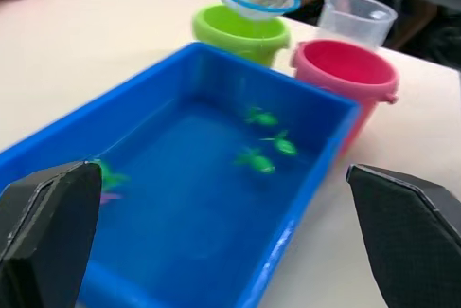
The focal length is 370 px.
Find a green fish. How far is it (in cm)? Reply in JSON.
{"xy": [258, 162], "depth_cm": 35.6}
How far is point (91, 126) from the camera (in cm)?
29.6
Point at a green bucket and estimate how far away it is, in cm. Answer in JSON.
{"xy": [255, 41], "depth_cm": 37.3}
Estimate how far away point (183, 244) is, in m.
0.277
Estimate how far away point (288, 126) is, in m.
0.370
